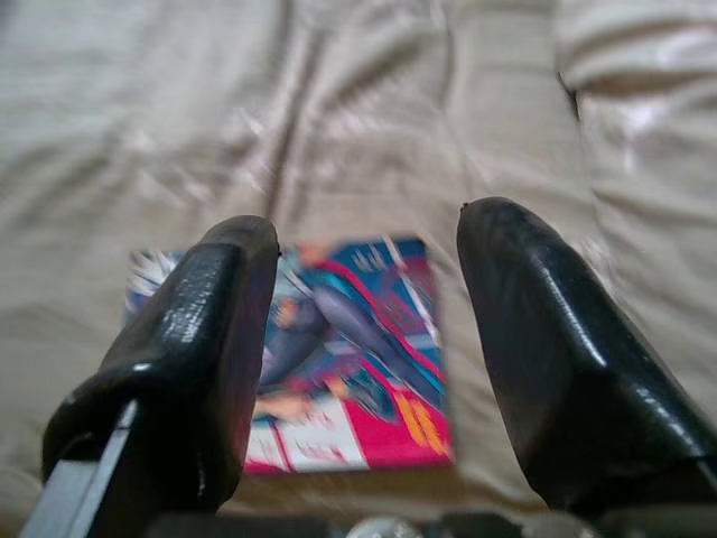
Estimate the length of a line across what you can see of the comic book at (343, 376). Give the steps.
Physical size ≈ 14.7 cm
Endpoints: (337, 245), (348, 468)
Size in the image = sqrt((348 - 337)^2 + (468 - 245)^2) = 223 px
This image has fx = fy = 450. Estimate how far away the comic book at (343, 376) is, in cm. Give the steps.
Distance = focal length * physical size / size in the image = 450 * 14.7 / 223 = 29.7 cm
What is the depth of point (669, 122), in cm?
27.3
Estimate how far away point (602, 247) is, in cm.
31.0
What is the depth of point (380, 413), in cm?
27.7
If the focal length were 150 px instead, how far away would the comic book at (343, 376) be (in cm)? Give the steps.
Distance = focal length * physical size / size in the image = 150 * 14.7 / 223 = 9.9 cm
